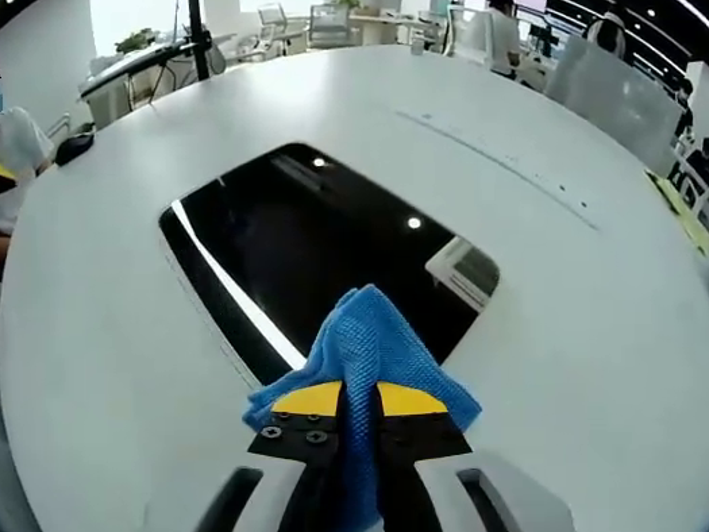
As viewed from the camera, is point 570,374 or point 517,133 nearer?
point 570,374

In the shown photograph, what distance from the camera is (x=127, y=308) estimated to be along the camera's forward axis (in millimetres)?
157

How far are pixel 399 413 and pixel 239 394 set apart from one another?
95mm

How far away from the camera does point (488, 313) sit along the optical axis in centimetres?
17.3

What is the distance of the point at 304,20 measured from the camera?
110.29 inches

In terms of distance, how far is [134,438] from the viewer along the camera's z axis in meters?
0.107

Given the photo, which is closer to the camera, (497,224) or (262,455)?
(262,455)

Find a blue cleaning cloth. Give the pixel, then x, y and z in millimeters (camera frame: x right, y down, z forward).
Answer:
(362,346), at (4, 35, 120)

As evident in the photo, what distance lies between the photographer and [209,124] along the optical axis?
1.070 ft

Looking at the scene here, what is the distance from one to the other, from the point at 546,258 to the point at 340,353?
19.8 centimetres

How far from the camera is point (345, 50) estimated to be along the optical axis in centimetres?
66.3

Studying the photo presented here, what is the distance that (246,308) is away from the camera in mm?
163

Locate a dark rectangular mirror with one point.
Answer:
[316,251]

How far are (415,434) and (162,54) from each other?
2.521 ft

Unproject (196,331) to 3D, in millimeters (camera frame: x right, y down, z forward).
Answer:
(-98, 42, 155)

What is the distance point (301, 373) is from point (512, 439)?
12.7cm

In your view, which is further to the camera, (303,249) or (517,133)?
(517,133)

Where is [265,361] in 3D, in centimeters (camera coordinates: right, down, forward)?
(-4.8, 5.2, 14.4)

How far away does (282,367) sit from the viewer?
0.143m
